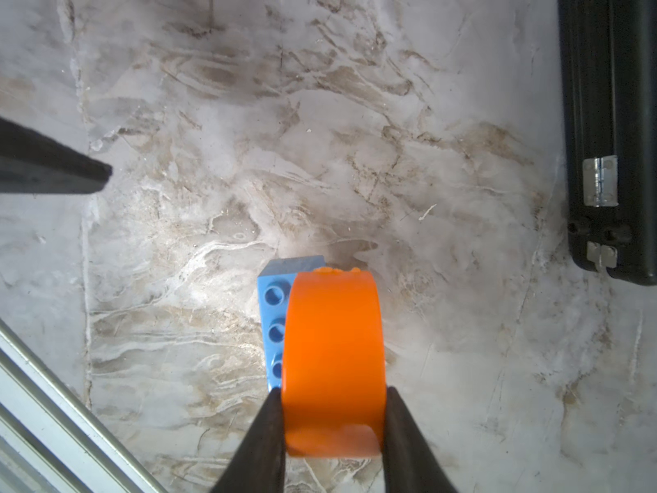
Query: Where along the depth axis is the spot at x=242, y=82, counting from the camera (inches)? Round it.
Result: 8 in.
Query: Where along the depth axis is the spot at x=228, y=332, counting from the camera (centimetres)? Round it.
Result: 23 cm.
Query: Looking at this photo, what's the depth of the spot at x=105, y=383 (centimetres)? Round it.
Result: 23 cm.
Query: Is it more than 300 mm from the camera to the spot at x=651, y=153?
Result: No.
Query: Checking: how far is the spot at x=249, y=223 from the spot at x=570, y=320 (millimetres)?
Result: 291 mm.
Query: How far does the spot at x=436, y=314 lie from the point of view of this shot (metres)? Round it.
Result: 0.23 m.
